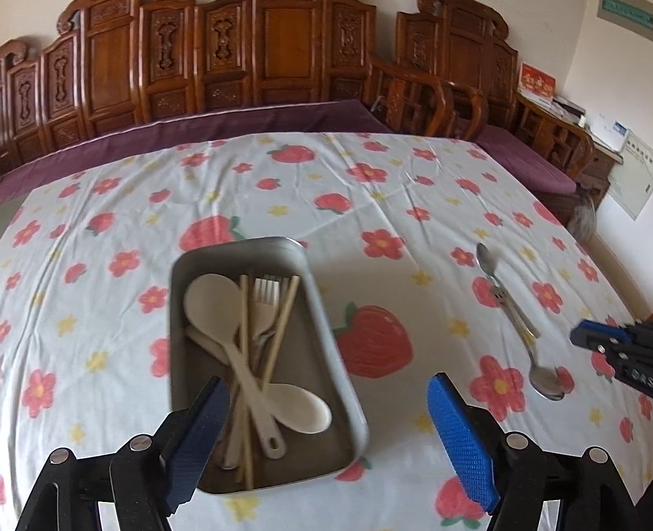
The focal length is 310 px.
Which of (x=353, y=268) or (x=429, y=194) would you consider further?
(x=429, y=194)

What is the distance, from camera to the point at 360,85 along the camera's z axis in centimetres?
112.9

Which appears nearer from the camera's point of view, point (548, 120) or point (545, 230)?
point (545, 230)

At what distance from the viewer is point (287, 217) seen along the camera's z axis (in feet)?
1.31

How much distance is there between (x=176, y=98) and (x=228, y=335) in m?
1.12

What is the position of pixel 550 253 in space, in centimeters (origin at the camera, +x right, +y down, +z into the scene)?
(36.9, -3.1, 42.1)

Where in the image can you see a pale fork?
(267, 297)

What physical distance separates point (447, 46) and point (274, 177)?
4.024ft

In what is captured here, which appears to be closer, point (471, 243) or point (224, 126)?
point (471, 243)

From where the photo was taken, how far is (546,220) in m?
0.49

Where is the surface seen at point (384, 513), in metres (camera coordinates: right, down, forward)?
(0.043, 0.179, 0.173)

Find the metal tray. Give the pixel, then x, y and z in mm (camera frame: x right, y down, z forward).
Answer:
[309,354], at (-15, 77, 265)

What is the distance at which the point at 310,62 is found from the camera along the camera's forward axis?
1.04 m

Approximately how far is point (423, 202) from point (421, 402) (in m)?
0.31

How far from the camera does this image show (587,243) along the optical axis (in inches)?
54.75

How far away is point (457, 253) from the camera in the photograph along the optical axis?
1.260ft

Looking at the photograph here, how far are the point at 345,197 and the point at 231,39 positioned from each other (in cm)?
97.3

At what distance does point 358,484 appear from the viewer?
18.9cm

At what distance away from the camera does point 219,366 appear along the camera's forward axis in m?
0.25
